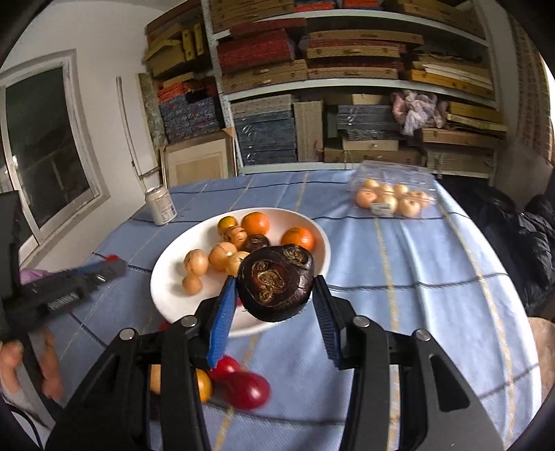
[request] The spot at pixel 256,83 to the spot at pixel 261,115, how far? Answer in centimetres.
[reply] 21.9 cm.
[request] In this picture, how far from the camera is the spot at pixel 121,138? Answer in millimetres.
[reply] 1111 mm.
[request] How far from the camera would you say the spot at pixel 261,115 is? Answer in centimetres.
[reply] 120.8 cm.
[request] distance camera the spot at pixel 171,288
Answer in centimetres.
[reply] 27.5 cm.
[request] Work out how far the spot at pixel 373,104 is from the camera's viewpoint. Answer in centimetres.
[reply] 103.1 cm.
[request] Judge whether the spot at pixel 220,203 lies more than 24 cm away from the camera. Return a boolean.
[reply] True
